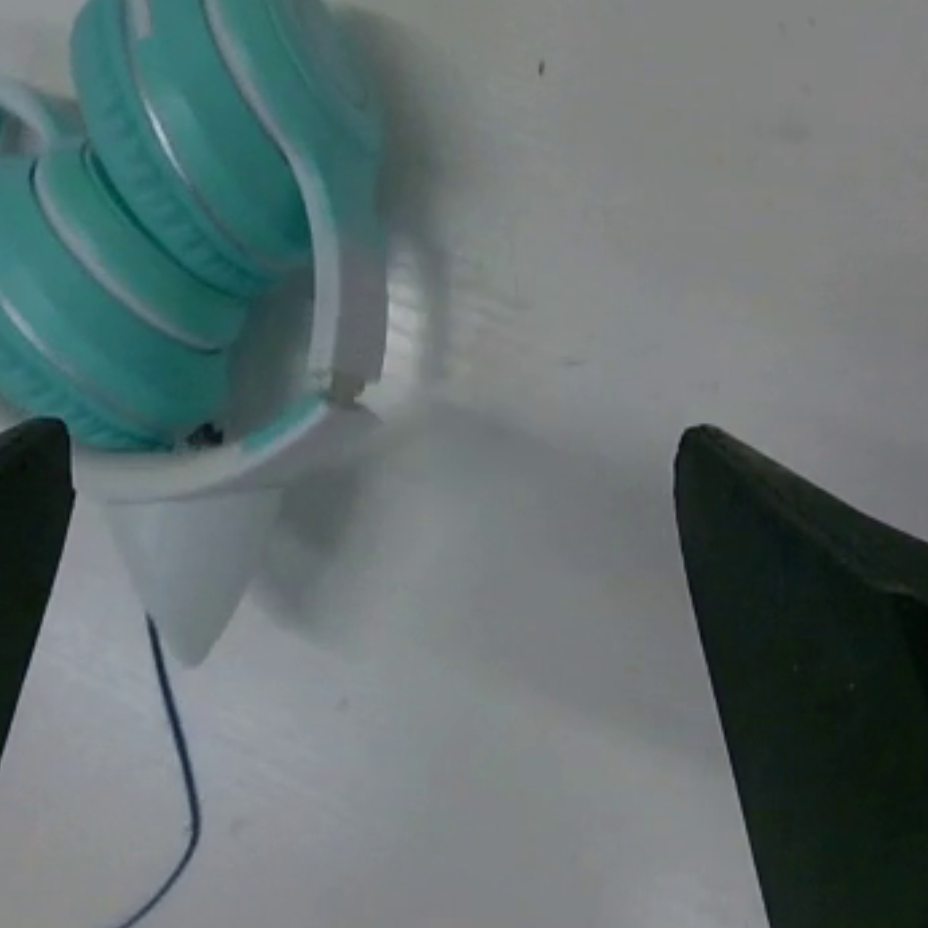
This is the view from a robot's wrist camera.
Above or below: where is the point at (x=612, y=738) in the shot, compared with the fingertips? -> In the shot, the point at (x=612, y=738) is below the fingertips.
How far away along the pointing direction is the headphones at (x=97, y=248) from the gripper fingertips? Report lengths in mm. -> Ignoring sideways offset, the headphones at (x=97, y=248) is ahead of the fingertips along the tool axis by 86 mm.
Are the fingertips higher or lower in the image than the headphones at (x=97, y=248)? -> The fingertips are lower in the image.
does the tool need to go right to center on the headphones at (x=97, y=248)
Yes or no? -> no
